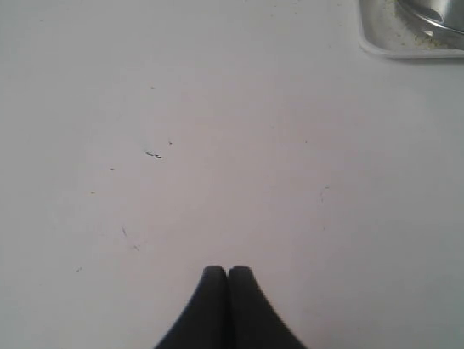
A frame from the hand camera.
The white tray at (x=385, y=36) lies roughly 13.8in from the fingertips.
